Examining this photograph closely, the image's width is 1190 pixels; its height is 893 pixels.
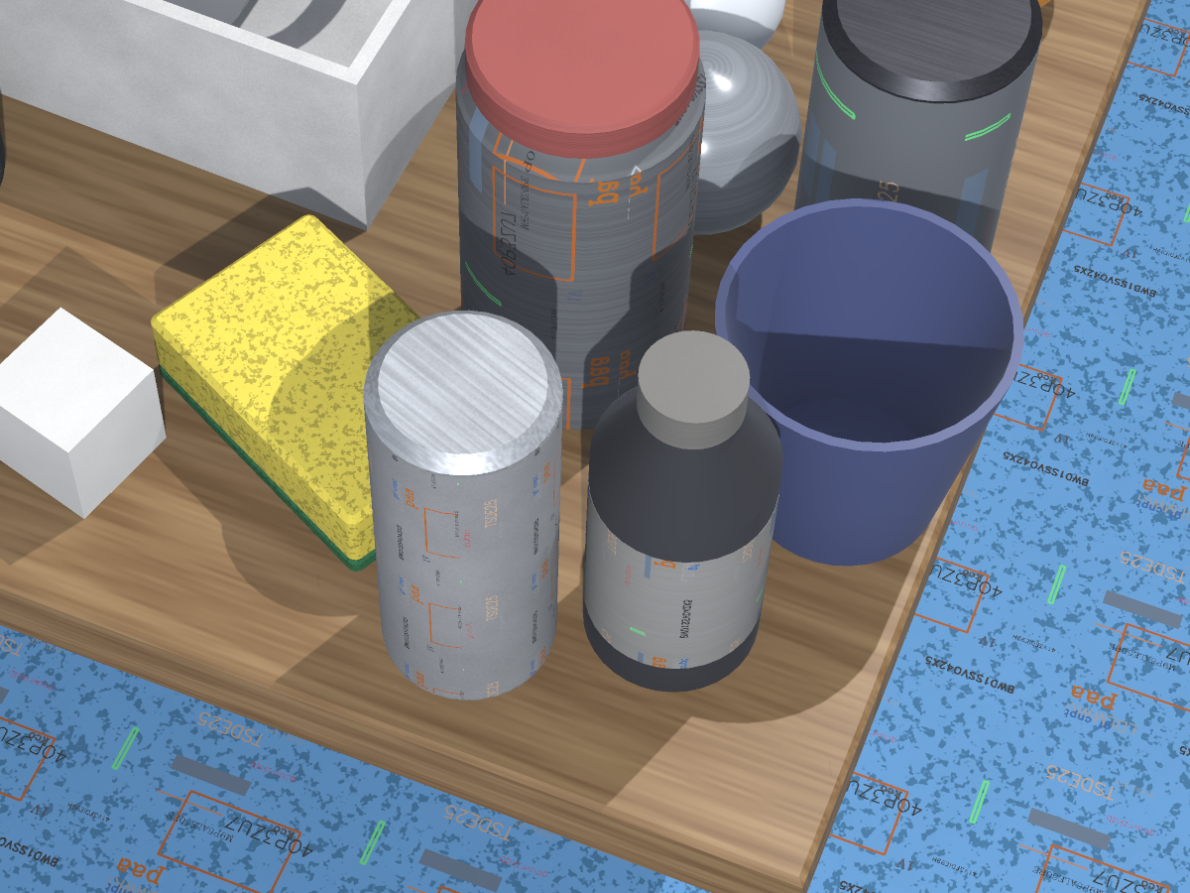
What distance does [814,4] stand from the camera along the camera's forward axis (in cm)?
99.9

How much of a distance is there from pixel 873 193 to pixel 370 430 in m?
0.20

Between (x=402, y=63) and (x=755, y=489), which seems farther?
(x=402, y=63)

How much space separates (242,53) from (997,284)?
24.9cm

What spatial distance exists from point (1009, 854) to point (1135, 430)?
0.34 metres

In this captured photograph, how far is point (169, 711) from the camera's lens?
1.81 metres

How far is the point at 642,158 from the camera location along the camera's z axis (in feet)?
2.59

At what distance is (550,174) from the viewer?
786mm

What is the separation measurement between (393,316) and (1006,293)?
7.59 inches

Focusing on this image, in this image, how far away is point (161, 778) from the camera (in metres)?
1.78

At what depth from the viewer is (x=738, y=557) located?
0.79 meters

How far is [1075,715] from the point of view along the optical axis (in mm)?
1826

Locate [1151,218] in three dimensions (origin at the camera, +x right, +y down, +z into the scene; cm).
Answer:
(40.5, -16.5, 204.8)

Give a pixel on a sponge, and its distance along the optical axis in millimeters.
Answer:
(290, 372), 871 millimeters

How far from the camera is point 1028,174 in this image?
960 mm

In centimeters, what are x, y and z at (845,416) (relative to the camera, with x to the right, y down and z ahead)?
(8.0, -1.0, 90.0)

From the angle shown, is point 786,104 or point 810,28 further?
point 810,28
